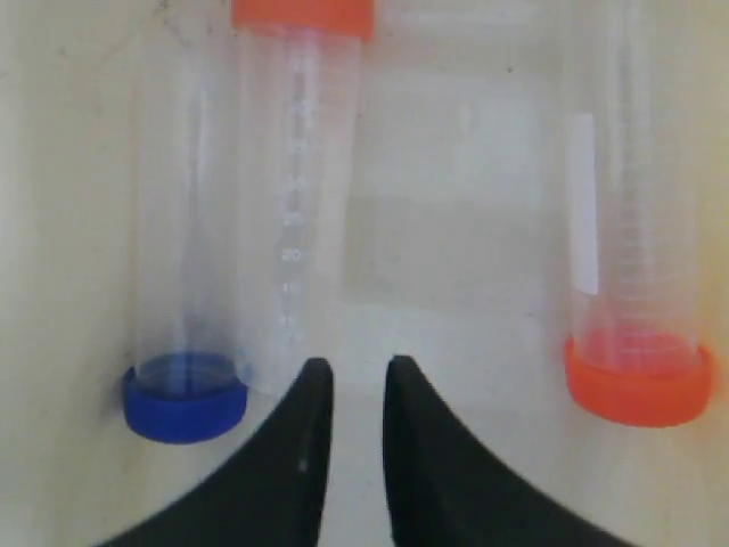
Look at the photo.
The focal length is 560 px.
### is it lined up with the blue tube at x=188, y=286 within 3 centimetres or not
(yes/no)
No

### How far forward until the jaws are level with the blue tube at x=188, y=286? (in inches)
2.3 inches

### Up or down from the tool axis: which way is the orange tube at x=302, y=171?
Up

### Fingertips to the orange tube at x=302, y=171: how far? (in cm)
7.3 centimetres

